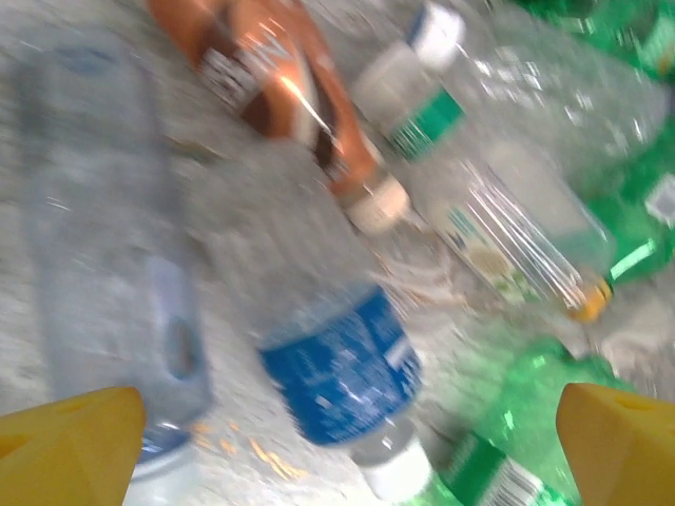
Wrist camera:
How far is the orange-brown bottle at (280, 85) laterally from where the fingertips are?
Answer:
It comes to 2.9 cm left.
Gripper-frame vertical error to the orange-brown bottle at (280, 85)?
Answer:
Move 6.0 cm up.
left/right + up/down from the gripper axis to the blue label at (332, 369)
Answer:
Shift 0.6 cm left and 3.6 cm down.
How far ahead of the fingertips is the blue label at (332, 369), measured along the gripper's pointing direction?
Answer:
Close to 5.4 cm.
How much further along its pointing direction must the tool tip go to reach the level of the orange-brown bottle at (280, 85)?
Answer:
12.0 cm ahead.
